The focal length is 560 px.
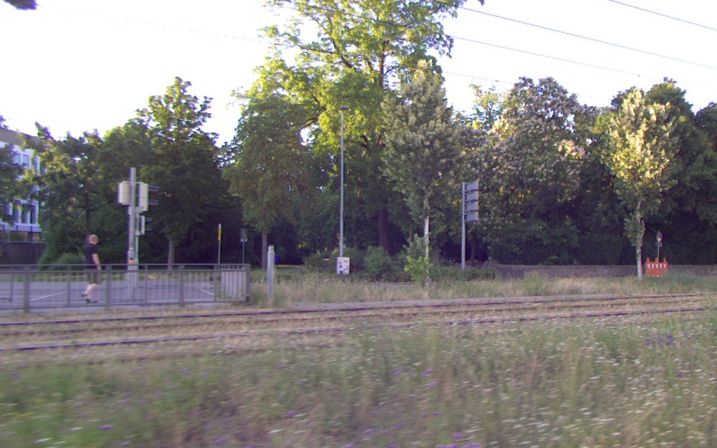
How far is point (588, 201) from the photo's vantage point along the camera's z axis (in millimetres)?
40158

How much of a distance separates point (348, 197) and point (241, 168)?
5.97 meters

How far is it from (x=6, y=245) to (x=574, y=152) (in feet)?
158

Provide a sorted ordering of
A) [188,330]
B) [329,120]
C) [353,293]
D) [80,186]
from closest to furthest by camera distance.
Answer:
[188,330], [353,293], [329,120], [80,186]

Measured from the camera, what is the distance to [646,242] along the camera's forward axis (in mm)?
38215

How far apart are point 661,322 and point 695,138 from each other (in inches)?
1280

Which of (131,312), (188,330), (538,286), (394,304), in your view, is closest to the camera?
(188,330)

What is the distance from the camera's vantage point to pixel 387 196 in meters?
33.0

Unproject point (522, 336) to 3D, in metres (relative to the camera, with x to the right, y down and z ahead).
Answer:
(2.03, 1.33, 6.74)

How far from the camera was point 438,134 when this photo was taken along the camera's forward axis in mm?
17734

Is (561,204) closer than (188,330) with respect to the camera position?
No

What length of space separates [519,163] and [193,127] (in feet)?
66.6

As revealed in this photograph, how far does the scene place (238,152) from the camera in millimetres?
29363

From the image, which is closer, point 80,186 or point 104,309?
point 104,309

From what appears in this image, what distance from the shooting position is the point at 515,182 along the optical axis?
1384 inches

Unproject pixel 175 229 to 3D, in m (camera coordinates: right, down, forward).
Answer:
(-11.30, 0.31, 36.31)

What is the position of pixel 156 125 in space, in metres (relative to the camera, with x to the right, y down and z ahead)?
(-11.80, -5.59, 34.68)

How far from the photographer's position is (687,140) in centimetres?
3572

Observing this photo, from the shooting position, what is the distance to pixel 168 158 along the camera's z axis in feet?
120

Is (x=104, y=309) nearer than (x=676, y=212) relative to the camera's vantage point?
Yes

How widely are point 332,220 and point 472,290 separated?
37601 mm

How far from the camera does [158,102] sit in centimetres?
3536

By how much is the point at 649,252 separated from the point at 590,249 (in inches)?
195
